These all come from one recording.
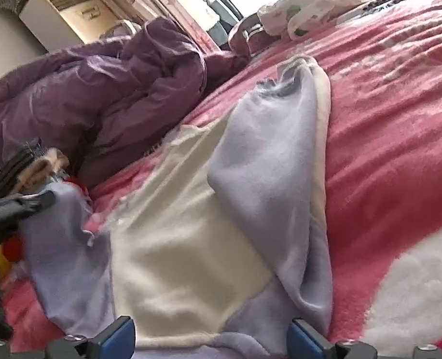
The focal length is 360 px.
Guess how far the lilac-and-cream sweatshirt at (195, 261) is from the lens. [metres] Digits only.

0.261

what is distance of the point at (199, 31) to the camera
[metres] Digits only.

2.346

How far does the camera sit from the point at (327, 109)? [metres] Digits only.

0.304

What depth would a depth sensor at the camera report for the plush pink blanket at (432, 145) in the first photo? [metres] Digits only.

0.188

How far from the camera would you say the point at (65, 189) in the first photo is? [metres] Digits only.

0.340

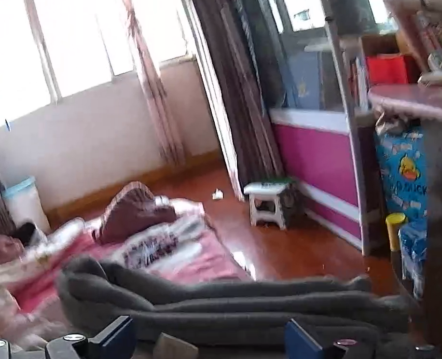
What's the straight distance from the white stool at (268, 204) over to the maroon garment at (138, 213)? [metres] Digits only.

1.131

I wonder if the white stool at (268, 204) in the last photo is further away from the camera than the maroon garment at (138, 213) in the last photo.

Yes.

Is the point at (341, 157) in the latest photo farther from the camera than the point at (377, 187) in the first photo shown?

Yes.

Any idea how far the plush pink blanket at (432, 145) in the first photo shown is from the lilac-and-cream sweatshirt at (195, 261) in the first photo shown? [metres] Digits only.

0.182

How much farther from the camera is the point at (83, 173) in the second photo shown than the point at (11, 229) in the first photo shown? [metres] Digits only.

2.762

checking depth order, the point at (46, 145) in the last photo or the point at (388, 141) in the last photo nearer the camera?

point at (388, 141) in the last photo

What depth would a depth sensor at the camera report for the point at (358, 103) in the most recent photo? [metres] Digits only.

1.191

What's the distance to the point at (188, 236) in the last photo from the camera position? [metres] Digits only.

0.653

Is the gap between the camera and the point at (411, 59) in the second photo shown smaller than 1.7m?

Yes.

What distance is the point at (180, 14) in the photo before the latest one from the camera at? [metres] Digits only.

2.281

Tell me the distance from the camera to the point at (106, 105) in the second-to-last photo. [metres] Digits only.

0.886

